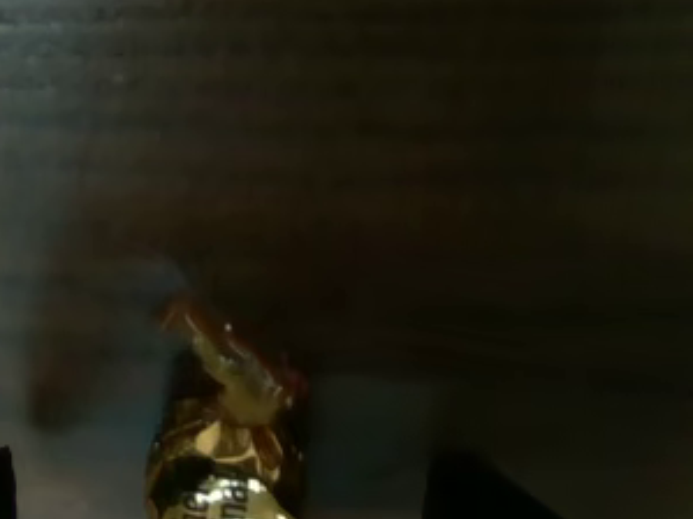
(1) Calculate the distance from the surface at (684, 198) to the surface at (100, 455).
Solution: roughly 7.9 centimeters
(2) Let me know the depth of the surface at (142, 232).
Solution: roughly 8.6 centimeters
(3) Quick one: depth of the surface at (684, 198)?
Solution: roughly 8.8 centimeters
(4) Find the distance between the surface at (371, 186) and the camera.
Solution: roughly 8.6 centimeters
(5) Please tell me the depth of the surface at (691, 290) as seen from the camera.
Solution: roughly 9.4 centimeters
